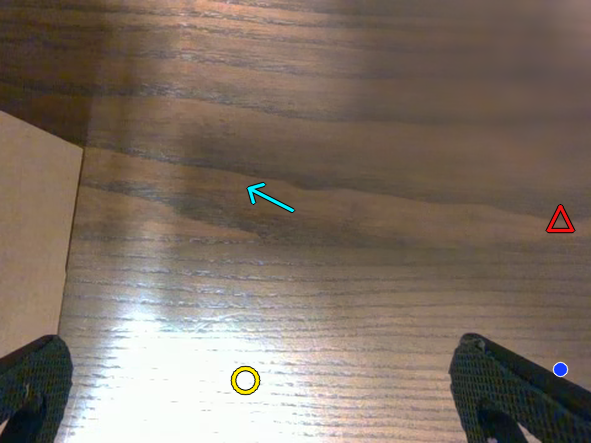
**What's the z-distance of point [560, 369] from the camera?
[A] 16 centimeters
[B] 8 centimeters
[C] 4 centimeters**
[A]

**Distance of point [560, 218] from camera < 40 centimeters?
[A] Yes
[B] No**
[A]

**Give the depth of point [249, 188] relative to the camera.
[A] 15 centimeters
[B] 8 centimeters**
[A]

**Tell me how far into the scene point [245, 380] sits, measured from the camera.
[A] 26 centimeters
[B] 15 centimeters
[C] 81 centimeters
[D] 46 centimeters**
[B]

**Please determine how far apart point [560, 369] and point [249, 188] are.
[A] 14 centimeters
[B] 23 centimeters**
[A]

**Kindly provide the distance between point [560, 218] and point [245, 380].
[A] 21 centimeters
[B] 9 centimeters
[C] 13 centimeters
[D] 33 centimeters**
[C]

